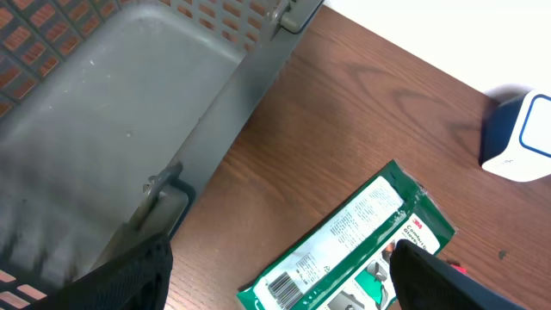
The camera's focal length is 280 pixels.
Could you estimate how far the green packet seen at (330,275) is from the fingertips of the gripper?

About 294 millimeters straight-line.

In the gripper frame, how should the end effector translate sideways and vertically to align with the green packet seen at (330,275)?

Move 67 millimeters right and 222 millimeters down.

